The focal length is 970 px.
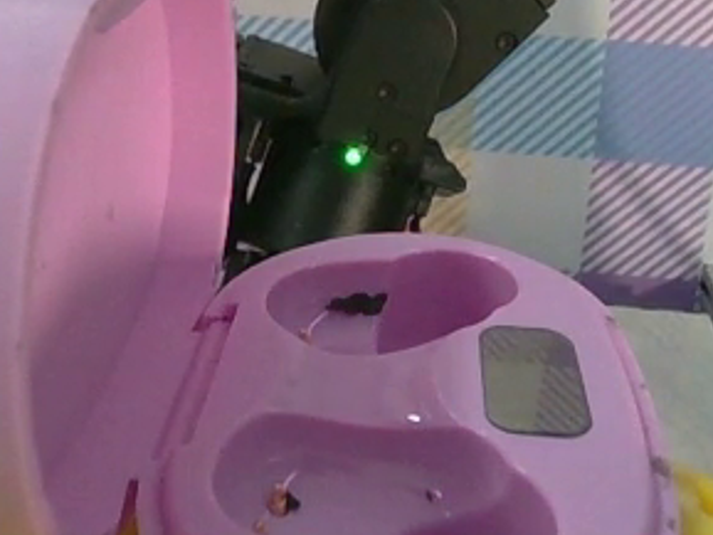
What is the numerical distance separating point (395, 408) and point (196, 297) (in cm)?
2.6

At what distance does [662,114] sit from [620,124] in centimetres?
3.0

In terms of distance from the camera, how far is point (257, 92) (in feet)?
1.016

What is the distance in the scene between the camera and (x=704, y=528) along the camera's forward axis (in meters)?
0.072

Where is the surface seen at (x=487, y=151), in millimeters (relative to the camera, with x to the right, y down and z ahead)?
(96, -85, 700)

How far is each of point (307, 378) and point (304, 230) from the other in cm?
22.9

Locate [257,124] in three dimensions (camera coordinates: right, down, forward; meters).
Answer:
(-0.033, -0.048, 0.321)

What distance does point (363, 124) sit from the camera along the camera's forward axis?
11.59 inches

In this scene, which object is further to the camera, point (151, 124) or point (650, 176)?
point (650, 176)

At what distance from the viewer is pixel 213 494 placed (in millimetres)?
69

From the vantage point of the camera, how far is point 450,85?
29.9 cm

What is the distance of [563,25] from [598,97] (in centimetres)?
5.8

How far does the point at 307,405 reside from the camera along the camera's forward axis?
77 mm

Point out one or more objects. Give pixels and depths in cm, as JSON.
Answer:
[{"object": "case", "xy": [418, 479], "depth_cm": 7.5}]

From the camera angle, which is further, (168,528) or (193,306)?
(193,306)

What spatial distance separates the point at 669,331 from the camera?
2.034ft

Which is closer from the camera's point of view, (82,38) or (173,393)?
(82,38)

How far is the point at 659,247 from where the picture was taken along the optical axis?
2.332ft
